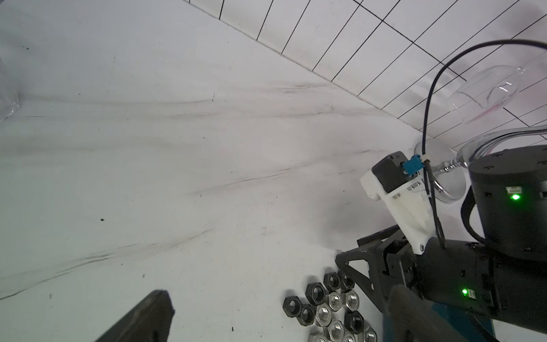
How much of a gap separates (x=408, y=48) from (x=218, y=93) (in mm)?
369

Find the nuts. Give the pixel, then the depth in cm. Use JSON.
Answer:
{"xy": [324, 315], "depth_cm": 31.1}

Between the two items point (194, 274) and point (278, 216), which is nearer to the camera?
point (194, 274)

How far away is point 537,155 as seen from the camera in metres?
0.155

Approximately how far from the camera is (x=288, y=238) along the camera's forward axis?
0.328 meters

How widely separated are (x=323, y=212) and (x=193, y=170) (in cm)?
20.6

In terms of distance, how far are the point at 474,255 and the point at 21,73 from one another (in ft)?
1.567

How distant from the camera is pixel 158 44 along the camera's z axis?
13.51 inches

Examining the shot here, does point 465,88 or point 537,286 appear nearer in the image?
point 537,286

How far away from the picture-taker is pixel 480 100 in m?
0.426

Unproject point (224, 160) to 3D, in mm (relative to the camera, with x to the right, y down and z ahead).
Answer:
(-70, -14, 325)

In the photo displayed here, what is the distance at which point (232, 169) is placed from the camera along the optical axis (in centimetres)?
32.6

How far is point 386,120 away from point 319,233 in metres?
0.335

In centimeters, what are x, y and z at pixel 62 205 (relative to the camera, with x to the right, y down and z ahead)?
(-21.3, 3.3, 23.0)

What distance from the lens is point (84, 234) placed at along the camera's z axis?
23.0 cm

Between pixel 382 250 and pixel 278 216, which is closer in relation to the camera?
pixel 382 250

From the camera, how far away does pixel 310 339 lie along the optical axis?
0.290 m

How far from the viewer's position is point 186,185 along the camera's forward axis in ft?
0.953
